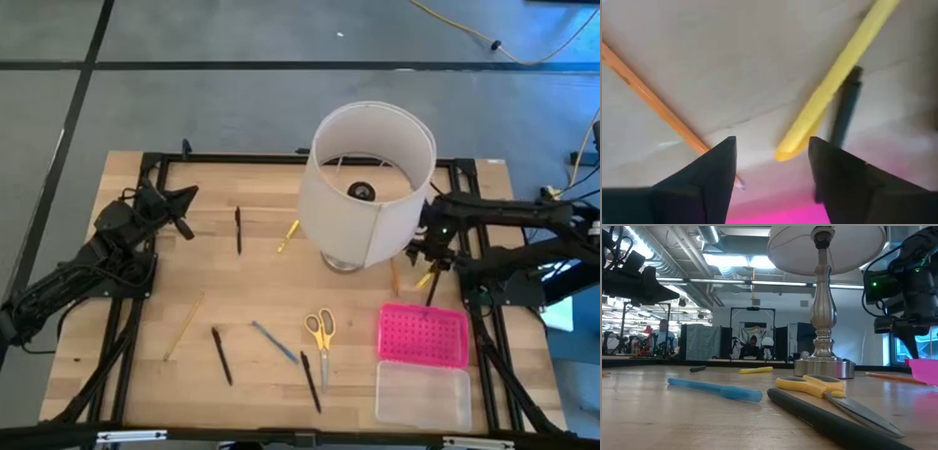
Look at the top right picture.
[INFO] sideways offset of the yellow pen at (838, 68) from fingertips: Right by 3.8 centimeters.
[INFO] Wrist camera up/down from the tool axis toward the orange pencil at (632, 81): Up.
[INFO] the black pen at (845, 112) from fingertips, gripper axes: Right by 5.0 centimeters; up by 0.7 centimeters; forward by 3.3 centimeters.
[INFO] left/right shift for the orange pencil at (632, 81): Left by 8.7 centimeters.
